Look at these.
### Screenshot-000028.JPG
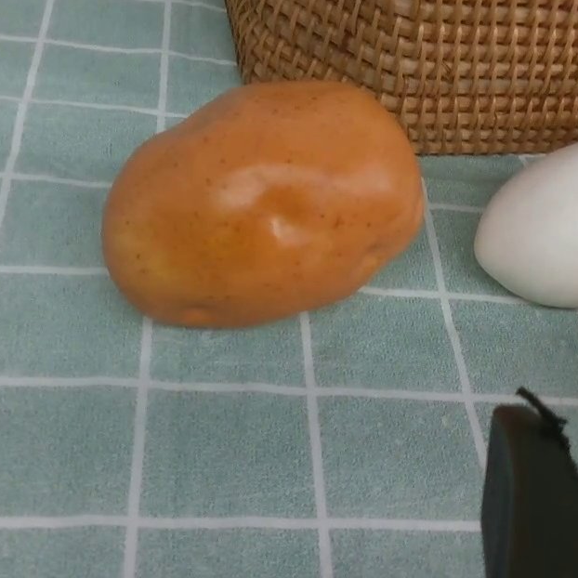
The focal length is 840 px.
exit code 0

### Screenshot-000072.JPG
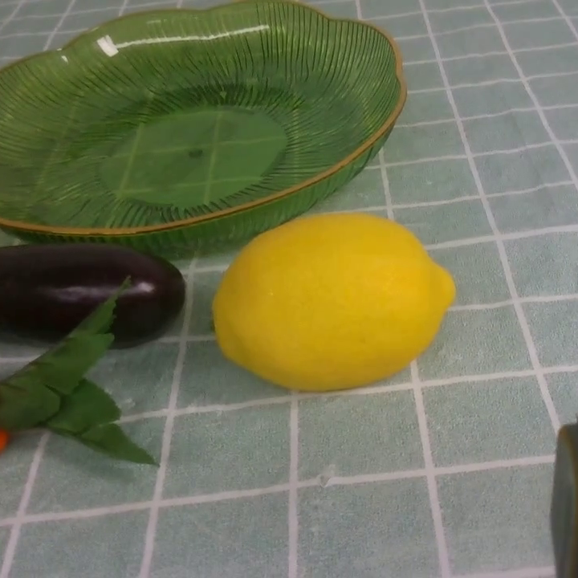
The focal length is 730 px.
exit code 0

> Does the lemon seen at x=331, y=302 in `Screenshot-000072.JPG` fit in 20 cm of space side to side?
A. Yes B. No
A.
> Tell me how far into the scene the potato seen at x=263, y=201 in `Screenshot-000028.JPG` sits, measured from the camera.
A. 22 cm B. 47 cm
A.
